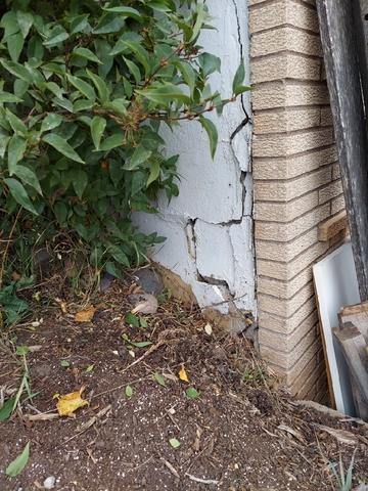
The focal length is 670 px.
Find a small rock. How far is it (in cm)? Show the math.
Location: (149, 280)
Opposite edges: (138, 270), (161, 292)
Apparent size = sqrt((161 - 138)^2 + (292 - 270)^2) = 32 px
True size: about 9.1 cm
Depth = focal length * true size / apparent size = 670 * 9.1 / 32 = 190.5 cm
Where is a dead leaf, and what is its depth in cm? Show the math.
Location: (339, 435)
Opposite edges: (318, 426), (356, 442)
Apparent size = sqrt((356 - 318)^2 + (442 - 426)^2) = 41 px
True size: about 10.0 cm
Depth = focal length * true size / apparent size = 670 * 10.0 / 41 = 163.4 cm
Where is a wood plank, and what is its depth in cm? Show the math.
Location: (332, 226)
Opposite edges: (318, 238), (346, 216)
Apparent size = sqrt((346 - 318)^2 + (238 - 216)^2) = 36 px
True size: about 9.8 cm
Depth = focal length * true size / apparent size = 670 * 9.8 / 36 = 182.4 cm
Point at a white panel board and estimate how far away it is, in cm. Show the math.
Location: (329, 307)
Opposite edges: (333, 252), (341, 411)
Apparent size = sqrt((341 - 333)^2 + (411 - 252)^2) = 159 px
True size: about 44.2 cm
Depth = focal length * true size / apparent size = 670 * 44.2 / 159 = 186.3 cm
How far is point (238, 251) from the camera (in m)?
1.789
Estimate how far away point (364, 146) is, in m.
1.777
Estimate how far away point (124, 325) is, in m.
1.778
